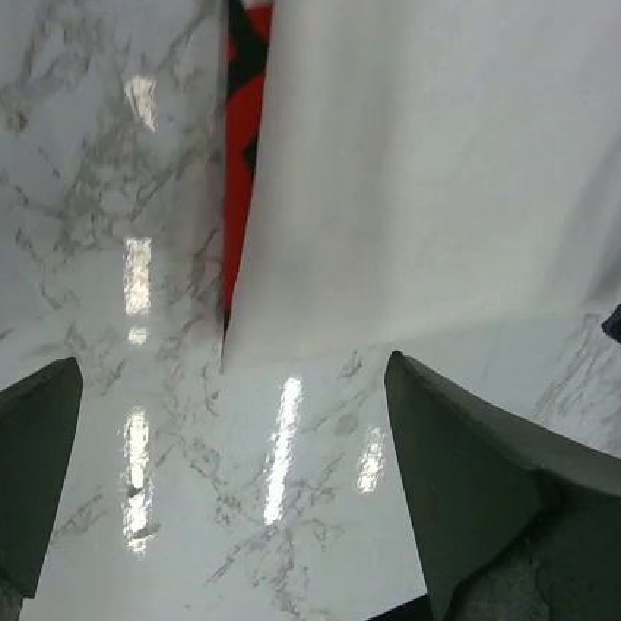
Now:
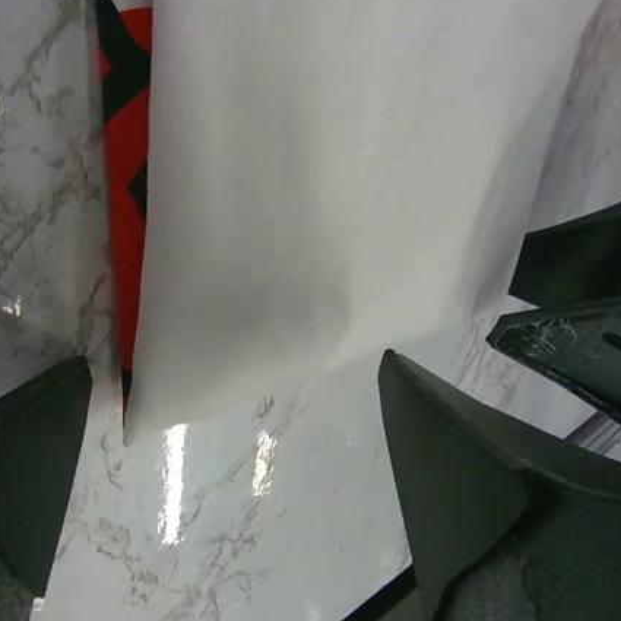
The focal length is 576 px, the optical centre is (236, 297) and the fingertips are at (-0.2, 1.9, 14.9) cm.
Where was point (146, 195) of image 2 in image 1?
[255, 161]
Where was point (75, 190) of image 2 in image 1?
[199, 153]
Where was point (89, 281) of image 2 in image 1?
[205, 231]
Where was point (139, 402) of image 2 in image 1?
[233, 344]
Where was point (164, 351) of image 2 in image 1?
[255, 304]
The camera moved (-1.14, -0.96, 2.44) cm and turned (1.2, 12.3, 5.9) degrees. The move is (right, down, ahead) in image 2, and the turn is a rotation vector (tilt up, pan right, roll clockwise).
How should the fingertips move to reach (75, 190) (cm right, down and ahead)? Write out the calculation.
Same point in image 1: (199, 153)
Lens distortion: small
With the camera's turn undone = (199, 153) rotated by (-1.2, -12.3, -5.9) degrees = (57, 171)
Disparity in y = 171 - 190 = -19 px
Pixels from centre = 171 - 297 = -126 px
Depth = (focal length * move down - pixels from centre * move ahead) / disparity = (576 * (-0.96) - (-126) * 2.44) / (-19) = (-552.96 - (-307.44)) / (-19) = -245.52 / (-19) = 12.9 cm
Right of the camera = (x - centre x) * depth / focal length = (75 - 236) * 12.9 / 576 = -3.6 cm
Down from the camera = (y - centre y) * depth / focal length = (190 - 297) * 12.9 / 576 = -2.4 cm
Offset = (right, down, depth) - fingertips = (-3.6, -2.4, 12.9) - (-0.2, 1.9, 14.9) = (-3.4, -4.3, -2.0) cm
Between the fingers? no
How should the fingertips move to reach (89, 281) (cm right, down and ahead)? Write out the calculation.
Same point in image 1: (205, 231)
Lens distortion: small
With the camera's turn undone = (205, 231) rotated by (-1.2, -12.3, -5.9) degrees = (72, 251)
Disparity in y = 251 - 281 = -30 px
Pixels from centre = 251 - 297 = -46 px
Depth = (focal length * move down - pixels from centre * move ahead) / disparity = (576 * (-0.96) - (-46) * 2.44) / (-30) = (-552.96 - (-112.24)) / (-30) = -440.72 / (-30) = 14.7 cm
Right of the camera = (x - centre x) * depth / focal length = (89 - 236) * 14.7 / 576 = -3.8 cm
Down from the camera = (y - centre y) * depth / focal length = (281 - 297) * 14.7 / 576 = -0.4 cm
Offset = (right, down, depth) - fingertips = (-3.8, -0.4, 14.7) - (-0.2, 1.9, 14.9) = (-3.6, -2.3, -0.2) cm
Between the fingers? no
